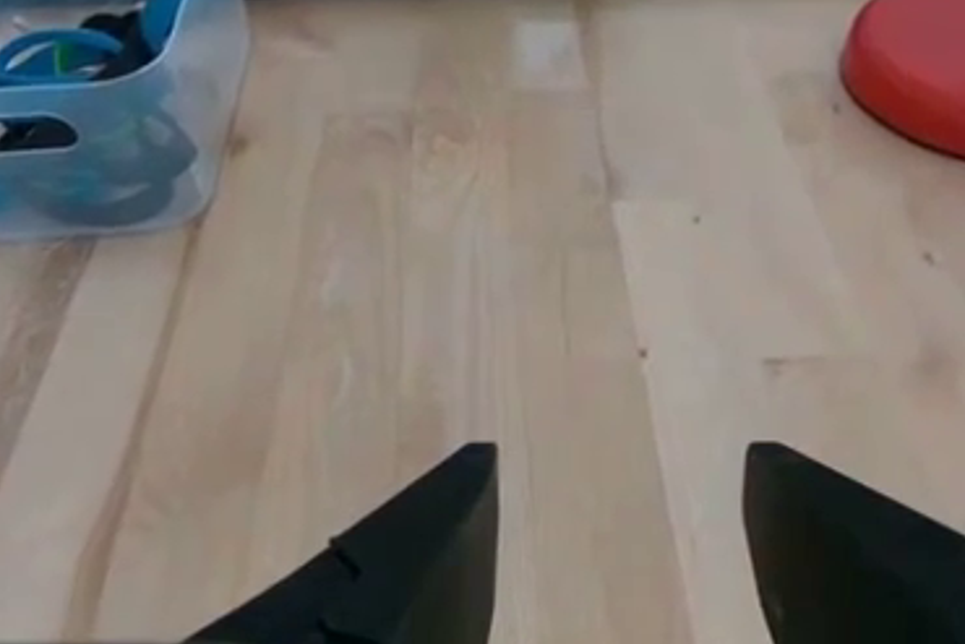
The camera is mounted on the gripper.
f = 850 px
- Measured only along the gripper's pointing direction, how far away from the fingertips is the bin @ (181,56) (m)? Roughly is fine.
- 0.28 m
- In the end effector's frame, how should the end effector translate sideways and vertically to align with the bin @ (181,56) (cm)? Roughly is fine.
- left by 16 cm / up by 4 cm
